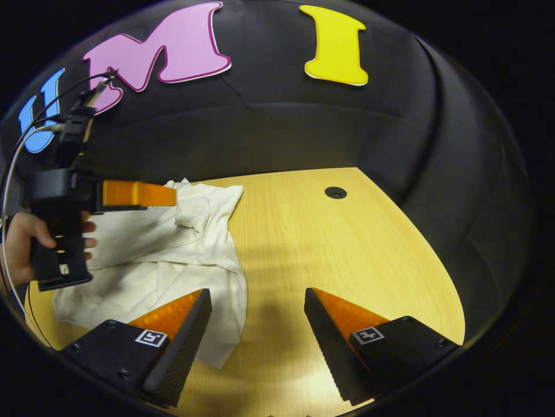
I'm trying to tell which is farther from the camera, the surface at x=269, y=193 or the garment at x=158, y=255.

the surface at x=269, y=193

I'm trying to tell which is farther from the camera, the surface at x=315, y=260 or the surface at x=282, y=157.

the surface at x=282, y=157

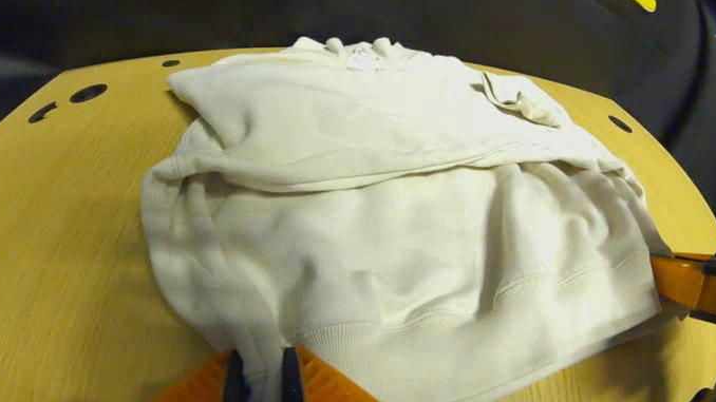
I'm trying to tell which is farther from the camera, the ribbed cuff at x=519, y=98 or the garment at x=397, y=251.

the ribbed cuff

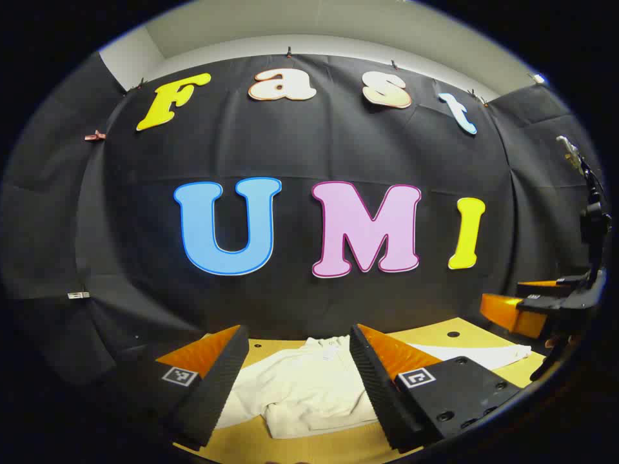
I'm trying to tell which is farther from the camera, the cream-white garment at x=302, y=386 or the black booth wall at x=302, y=303.

the black booth wall

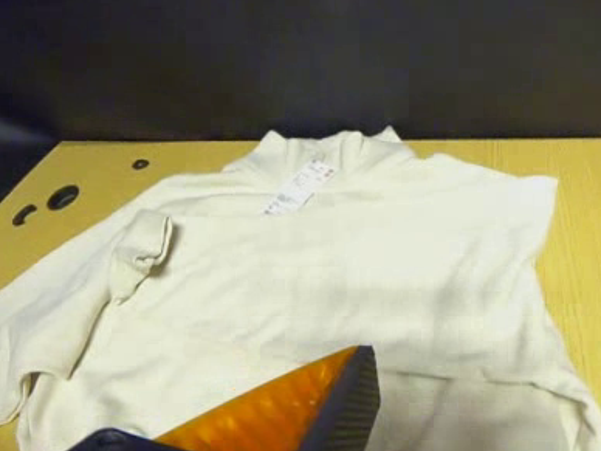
I'm trying to tell which is farther from the camera, the small label at x=298, y=189 or the whole garment at x=329, y=301.

the small label

